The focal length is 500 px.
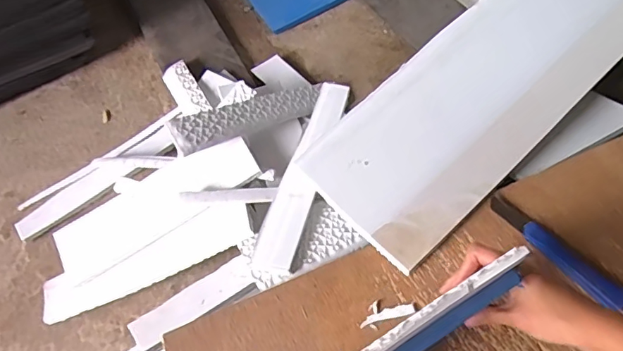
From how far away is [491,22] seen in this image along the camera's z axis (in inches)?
26.21

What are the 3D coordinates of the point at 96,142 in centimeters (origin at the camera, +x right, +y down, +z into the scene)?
(-33.3, -5.1, 77.7)

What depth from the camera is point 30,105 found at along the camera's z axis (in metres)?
0.83

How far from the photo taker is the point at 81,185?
28.42 inches

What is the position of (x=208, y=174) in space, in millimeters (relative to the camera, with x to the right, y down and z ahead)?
(-136, -1, 659)

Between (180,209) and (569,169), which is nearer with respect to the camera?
(569,169)

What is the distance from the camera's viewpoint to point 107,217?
2.192 ft

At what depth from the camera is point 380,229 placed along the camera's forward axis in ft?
1.81

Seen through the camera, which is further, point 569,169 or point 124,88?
point 124,88

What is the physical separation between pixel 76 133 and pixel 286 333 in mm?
493

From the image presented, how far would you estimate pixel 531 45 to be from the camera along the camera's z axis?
0.66 meters

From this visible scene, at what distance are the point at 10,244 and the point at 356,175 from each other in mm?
494

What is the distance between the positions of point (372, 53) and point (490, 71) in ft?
0.72

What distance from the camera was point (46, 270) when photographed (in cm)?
67.7

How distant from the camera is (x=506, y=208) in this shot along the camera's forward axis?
564 millimetres

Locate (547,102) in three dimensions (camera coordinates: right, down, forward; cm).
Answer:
(30.6, -9.5, 63.5)

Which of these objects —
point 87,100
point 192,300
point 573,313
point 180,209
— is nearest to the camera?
point 573,313

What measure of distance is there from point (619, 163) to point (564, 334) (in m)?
0.30

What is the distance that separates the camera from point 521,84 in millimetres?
645

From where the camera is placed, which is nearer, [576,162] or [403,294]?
[403,294]

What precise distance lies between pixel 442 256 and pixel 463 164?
12.2 centimetres

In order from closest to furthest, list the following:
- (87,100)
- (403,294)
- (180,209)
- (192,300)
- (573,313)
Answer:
(573,313) < (403,294) < (192,300) < (180,209) < (87,100)

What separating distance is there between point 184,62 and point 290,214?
344 mm
